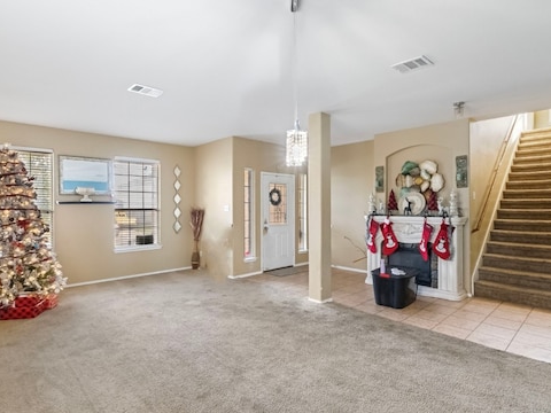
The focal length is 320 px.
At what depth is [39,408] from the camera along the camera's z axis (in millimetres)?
2160

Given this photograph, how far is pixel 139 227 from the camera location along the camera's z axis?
628 centimetres

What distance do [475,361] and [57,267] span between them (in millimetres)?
4928

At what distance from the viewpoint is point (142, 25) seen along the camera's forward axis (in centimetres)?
234

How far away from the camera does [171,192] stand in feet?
21.5

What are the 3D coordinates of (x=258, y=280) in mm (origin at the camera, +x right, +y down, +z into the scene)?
(-298, 1324, 5771)

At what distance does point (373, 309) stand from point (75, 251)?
483 cm

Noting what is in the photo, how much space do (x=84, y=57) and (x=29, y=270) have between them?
2.88 meters

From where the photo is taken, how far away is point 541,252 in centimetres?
484

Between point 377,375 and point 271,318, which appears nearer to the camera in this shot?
point 377,375

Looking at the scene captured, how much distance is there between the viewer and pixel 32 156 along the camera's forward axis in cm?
508

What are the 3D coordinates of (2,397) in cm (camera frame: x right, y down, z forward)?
(-194, 136, 229)

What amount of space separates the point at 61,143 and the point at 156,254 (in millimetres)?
2536

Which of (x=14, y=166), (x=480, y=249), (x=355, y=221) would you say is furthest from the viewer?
(x=355, y=221)

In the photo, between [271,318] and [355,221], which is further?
[355,221]

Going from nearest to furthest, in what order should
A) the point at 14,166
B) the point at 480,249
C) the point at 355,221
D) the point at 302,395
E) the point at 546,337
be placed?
the point at 302,395, the point at 546,337, the point at 14,166, the point at 480,249, the point at 355,221

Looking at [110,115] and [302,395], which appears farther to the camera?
[110,115]

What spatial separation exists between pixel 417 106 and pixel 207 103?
270 cm

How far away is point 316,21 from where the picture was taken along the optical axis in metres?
2.32

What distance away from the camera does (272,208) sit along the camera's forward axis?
6.68 metres

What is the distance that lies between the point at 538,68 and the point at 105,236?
6388 millimetres

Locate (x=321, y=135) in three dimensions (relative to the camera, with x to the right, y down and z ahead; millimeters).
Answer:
(639, -969, 4450)

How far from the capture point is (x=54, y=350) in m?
3.02
